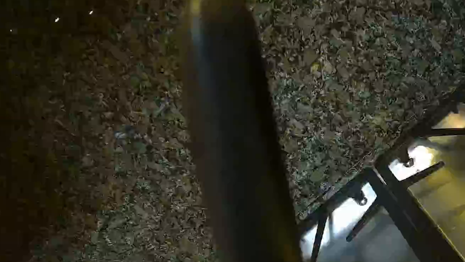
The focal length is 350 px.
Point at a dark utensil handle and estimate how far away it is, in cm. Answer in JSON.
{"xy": [226, 86], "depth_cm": 7.6}
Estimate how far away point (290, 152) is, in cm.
53.4
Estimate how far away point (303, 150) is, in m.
0.54
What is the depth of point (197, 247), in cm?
59.5
